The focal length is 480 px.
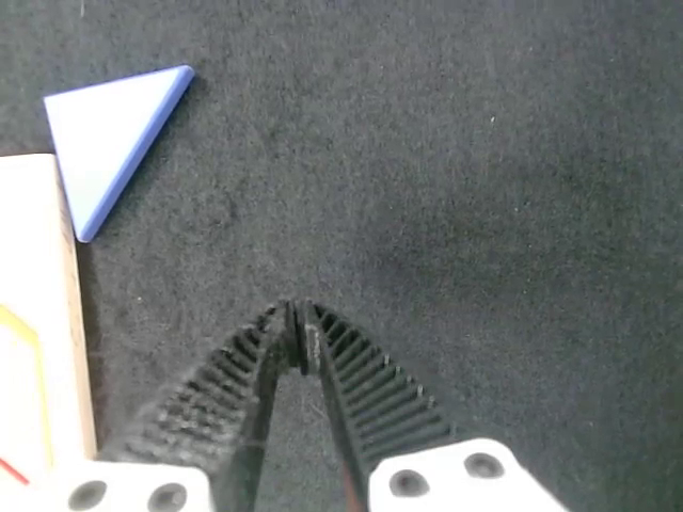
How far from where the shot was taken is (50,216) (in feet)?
0.529

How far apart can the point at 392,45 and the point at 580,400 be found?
135 mm

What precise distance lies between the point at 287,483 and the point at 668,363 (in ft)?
0.441

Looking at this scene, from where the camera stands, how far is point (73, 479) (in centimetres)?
7.7

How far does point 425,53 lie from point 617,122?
2.67 inches

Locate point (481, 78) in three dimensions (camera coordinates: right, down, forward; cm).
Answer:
(4.9, -5.7, 16.3)

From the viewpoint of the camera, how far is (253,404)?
94mm

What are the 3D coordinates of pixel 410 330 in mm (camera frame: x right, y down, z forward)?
(25, 28, 164)

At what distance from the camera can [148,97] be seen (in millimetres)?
157

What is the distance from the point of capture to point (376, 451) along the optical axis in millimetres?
84

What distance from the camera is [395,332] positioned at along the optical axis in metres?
0.164

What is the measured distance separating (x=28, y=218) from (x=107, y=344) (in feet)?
0.163

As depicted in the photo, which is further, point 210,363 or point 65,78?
point 65,78

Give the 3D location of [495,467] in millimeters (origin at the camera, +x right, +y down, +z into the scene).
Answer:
(27, 36, 81)

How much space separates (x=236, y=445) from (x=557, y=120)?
14.3 centimetres

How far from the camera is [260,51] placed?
6.46 inches

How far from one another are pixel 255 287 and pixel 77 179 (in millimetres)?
67

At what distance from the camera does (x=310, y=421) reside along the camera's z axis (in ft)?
0.542

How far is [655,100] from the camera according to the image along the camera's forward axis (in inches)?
6.36

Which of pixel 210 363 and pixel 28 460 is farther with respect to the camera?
pixel 28 460
